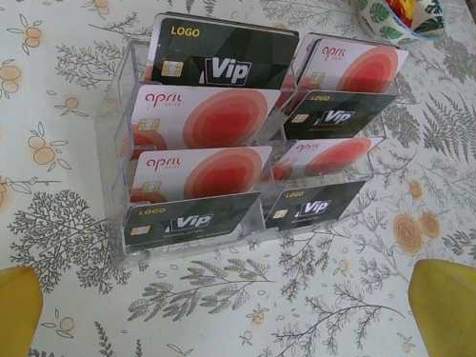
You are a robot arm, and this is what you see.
**select one, left or right: which side of the black VIP credit card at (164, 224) is the small painted bowl at (378, 19) on in the picture?
A. right B. left**
A. right

**The small painted bowl at (378, 19) is staying where it is; to get the black VIP credit card there, must it go farther from the camera or closer to it?
A. closer B. farther**
B. farther

